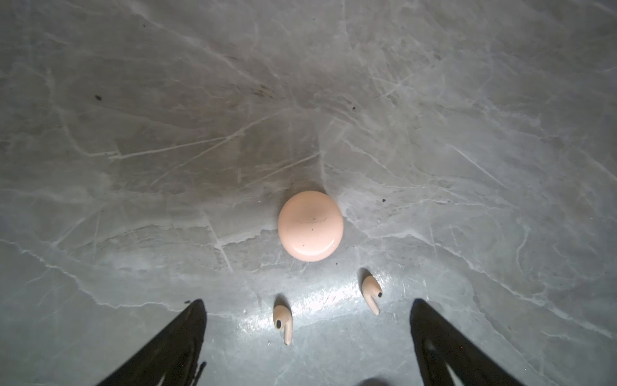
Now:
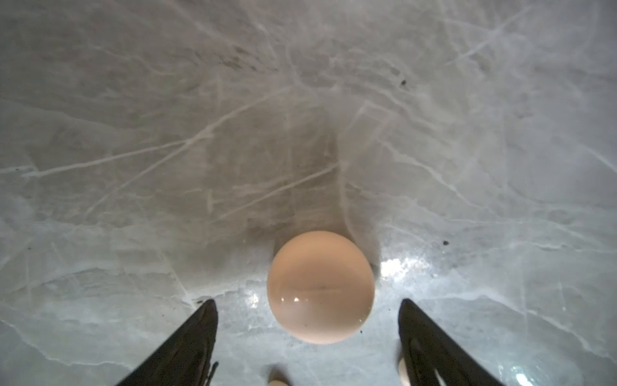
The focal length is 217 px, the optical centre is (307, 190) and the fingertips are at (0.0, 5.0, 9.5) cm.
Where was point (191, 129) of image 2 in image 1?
[231, 130]
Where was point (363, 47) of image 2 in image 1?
[331, 88]
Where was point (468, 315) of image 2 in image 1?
[401, 248]
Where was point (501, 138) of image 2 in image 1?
[407, 139]
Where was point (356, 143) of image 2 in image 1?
[329, 140]
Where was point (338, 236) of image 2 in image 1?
[322, 194]
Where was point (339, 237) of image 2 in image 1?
[322, 194]
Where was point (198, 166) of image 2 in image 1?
[233, 153]
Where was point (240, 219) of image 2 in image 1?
[258, 187]
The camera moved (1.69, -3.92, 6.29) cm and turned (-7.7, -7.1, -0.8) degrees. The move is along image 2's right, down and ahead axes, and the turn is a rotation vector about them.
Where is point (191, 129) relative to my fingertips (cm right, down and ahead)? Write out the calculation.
Same point in image 1: (231, 130)
Lens distortion: small
Without the rotation = (231, 130) rotated by (7.7, 7.1, 0.8) degrees = (258, 99)
Parallax in x = 258 − 191 = 67 px
Pixels from centre = 258 − 307 = -49 px
Depth = (focal length × move right − pixels from centre × move ahead) ÷ parallax = (217 × 1.69 − (-49) × 6.29) ÷ 67 = (366.73 − (-308.21)) ÷ 67 = 674.94 ÷ 67 = 10.1 cm
Right of the camera = (x − centre x) × depth ÷ focal length = (191 − 307) × 10.1 ÷ 217 = -5.4 cm
Down from the camera = (y − centre y) × depth ÷ focal length = (129 − 190) × 10.1 ÷ 217 = -2.8 cm
Offset = (right, down, depth) − fingertips = (-5.4, -2.8, 10.1) − (0.0, 5.0, 9.5) = (-5.4, -7.8, 0.6) cm
Between the fingers? no
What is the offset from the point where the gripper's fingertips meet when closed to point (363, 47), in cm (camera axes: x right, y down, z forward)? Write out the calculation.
Same point in image 1: (331, 88)
Lens distortion: small
Without the rotation = (331, 88) rotated by (7.7, 7.1, 0.8) degrees = (364, 47)
Parallax in x = 364 − 363 = 1 px, too small to triangulate
Depth by eye ≈ 9.2 cm
Right of the camera ≈ 2.4 cm
Down from the camera ≈ -5.7 cm
Offset = (right, down, depth) − fingertips = (2.4, -5.7, 9.2) − (0.0, 5.0, 9.5) = (2.4, -10.7, -0.3) cm
Between the fingers? no
